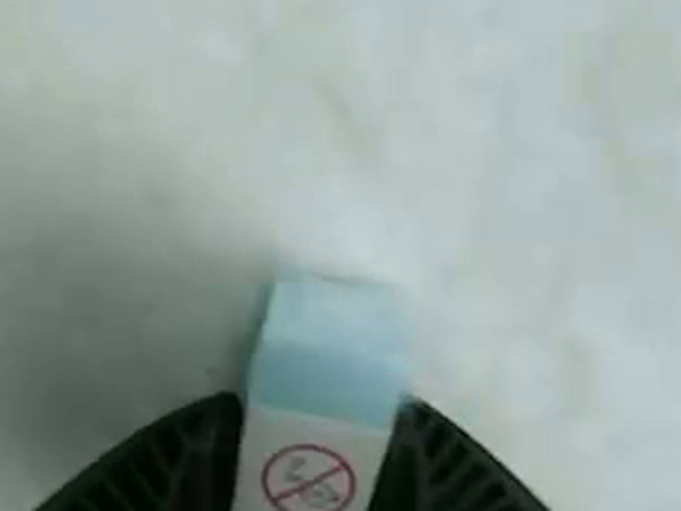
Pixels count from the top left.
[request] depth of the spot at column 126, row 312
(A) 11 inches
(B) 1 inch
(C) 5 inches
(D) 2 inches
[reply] (C)
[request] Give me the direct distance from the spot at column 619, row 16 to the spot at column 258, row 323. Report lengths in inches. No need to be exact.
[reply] 2 inches
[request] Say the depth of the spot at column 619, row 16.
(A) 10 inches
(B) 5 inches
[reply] (B)
